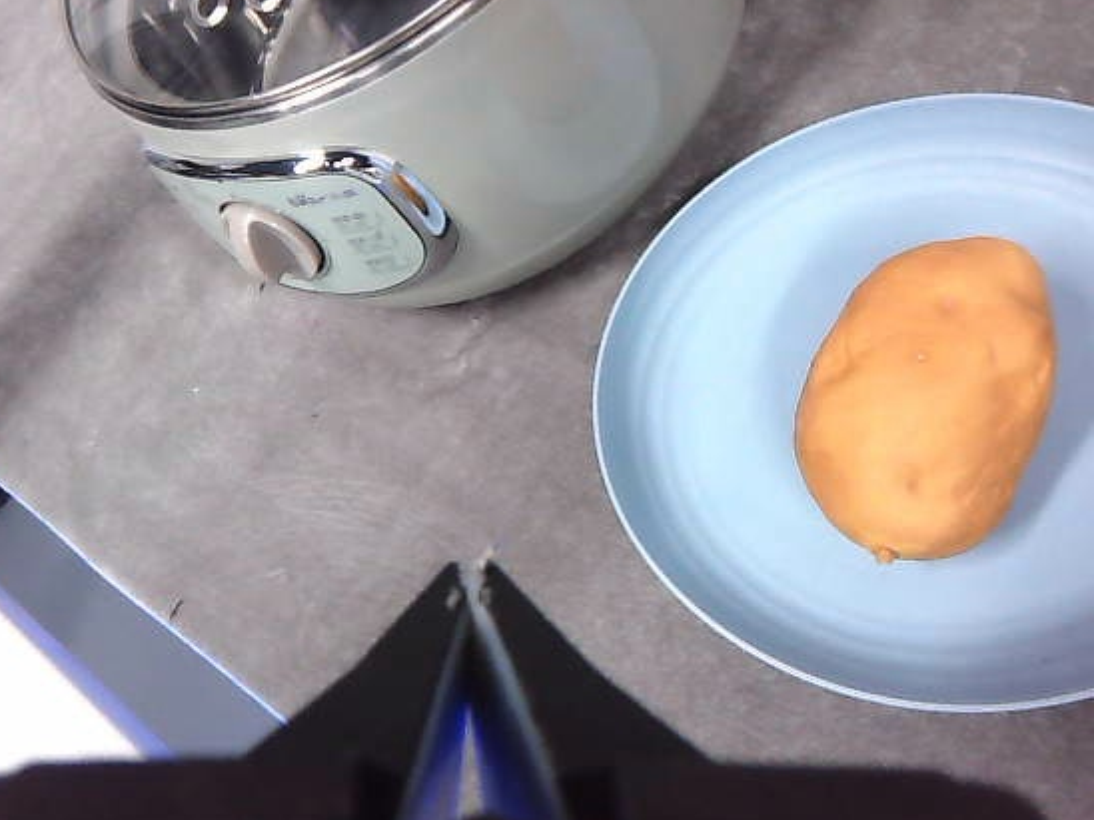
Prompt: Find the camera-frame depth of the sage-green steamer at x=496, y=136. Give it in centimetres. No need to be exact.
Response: Around 29 cm.

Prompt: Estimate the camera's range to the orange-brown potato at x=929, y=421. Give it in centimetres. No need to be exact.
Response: About 23 cm from the camera.

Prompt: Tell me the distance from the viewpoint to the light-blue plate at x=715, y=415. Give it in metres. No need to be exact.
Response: 0.32 m from the camera.

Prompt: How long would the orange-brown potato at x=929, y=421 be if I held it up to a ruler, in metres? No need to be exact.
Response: Roughly 0.09 m.

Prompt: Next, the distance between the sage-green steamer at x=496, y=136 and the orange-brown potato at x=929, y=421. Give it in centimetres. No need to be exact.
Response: Estimated: 15 cm.

